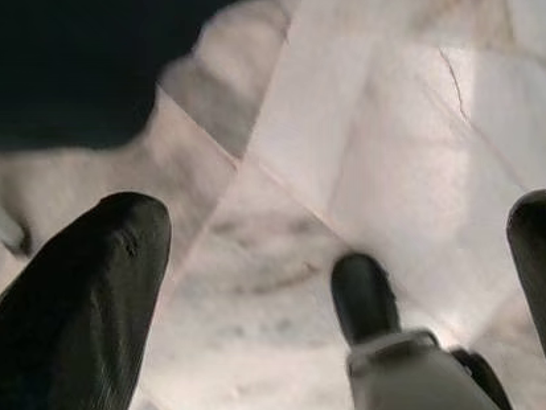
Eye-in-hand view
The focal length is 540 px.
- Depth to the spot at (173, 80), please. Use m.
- Approx. 0.656 metres.
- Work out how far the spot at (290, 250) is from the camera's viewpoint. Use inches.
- Approx. 25.6 inches.
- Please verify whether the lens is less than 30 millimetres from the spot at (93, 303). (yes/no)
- No.
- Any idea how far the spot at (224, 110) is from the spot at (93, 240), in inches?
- Approx. 23.1 inches.
